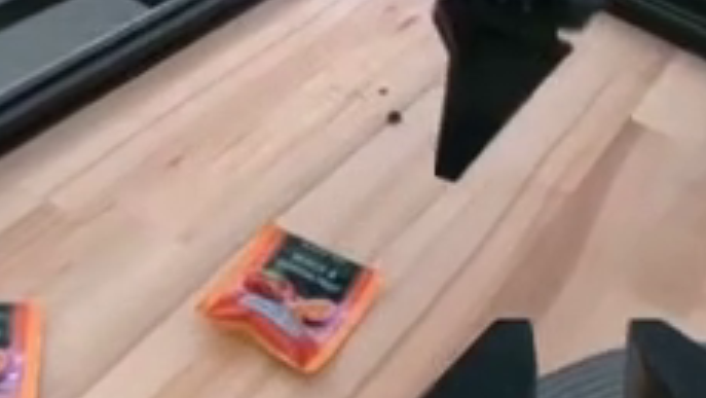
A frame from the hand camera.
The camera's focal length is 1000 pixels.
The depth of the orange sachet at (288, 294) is 48 cm.
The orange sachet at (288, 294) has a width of 7 cm.
